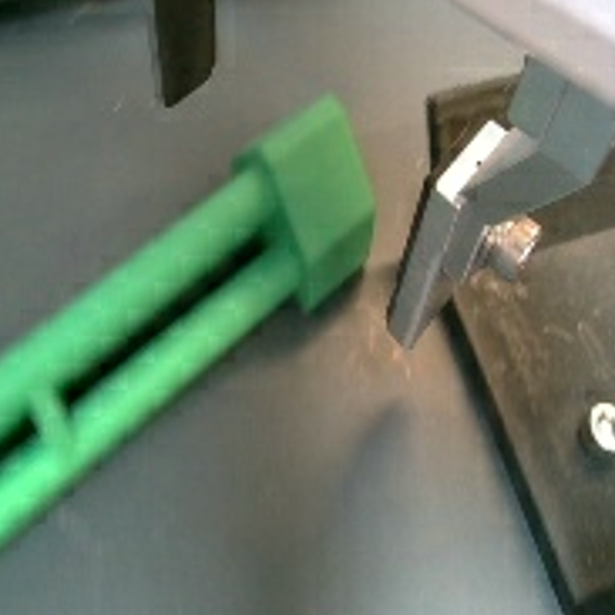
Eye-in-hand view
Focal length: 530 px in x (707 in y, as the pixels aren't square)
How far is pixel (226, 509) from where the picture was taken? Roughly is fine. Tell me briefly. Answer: Pixel (226, 509) sits about 14 centimetres away.
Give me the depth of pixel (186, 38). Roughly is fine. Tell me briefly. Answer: Close to 15 centimetres.
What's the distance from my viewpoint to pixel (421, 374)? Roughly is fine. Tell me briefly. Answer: Close to 16 centimetres.
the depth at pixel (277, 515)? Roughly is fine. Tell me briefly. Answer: About 14 centimetres.
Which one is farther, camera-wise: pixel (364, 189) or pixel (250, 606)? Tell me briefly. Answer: Pixel (364, 189) is the farther one.
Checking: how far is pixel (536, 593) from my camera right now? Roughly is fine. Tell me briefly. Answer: About 14 centimetres from the camera.
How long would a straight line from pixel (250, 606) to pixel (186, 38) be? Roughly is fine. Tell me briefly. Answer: Best guess: 12 centimetres.
